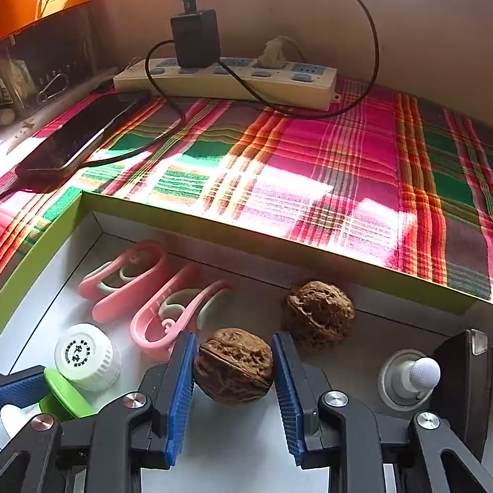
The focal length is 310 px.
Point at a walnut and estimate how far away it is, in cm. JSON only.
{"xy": [233, 371], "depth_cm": 10.4}
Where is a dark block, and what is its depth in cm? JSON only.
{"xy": [460, 379], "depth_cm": 9.0}
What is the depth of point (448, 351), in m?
0.10
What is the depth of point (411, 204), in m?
0.18
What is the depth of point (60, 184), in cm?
22.1
